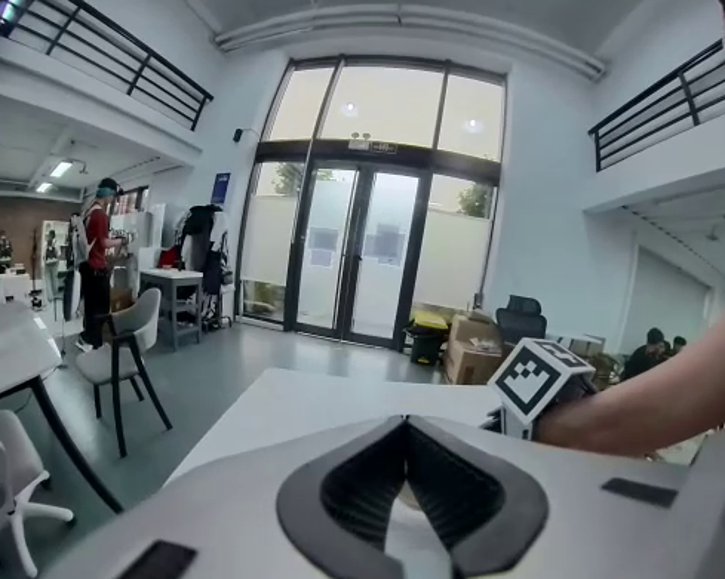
Measured from the camera, pixel [243, 328] is 3.1 m away.
The depth of pixel [378, 330] is 3.0 m.
From where the picture was taken, pixel [570, 230] is about 2.1 m away.
